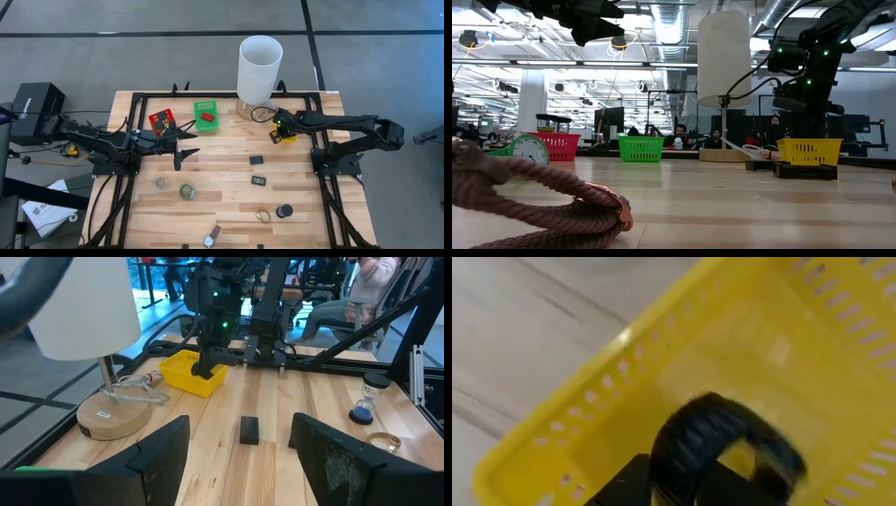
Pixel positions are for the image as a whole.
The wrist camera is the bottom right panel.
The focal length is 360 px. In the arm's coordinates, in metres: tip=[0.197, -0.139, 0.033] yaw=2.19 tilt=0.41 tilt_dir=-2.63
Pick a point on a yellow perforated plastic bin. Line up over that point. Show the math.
Yellow perforated plastic bin: pixel (838, 352)
Spot straight below the gripper: (675, 469)
Gap right in the picture ≈ 0.082 m
Gap up in the picture ≈ 0.046 m
Picture right, in the arm's axes = (cos(yaw), sin(yaw)) = (cos(2.19), sin(2.19)) = (-0.580, 0.814)
Picture up, in the arm's axes = (-sin(yaw), cos(yaw)) = (-0.814, -0.580)
Move = gap right × picture right + gap up × picture up = 0.082 × (-0.580, 0.814) + 0.046 × (-0.814, -0.580) = (-0.085, 0.040) m
Goal = tip + move = (0.197, -0.139) + (-0.085, 0.040) = (0.112, -0.099) m
Length of the move = √((-0.085)² + 0.040²) = 0.094 m
Lined up to begin with (within 0.02 m)? 0.094 ≥ 0.02, so no
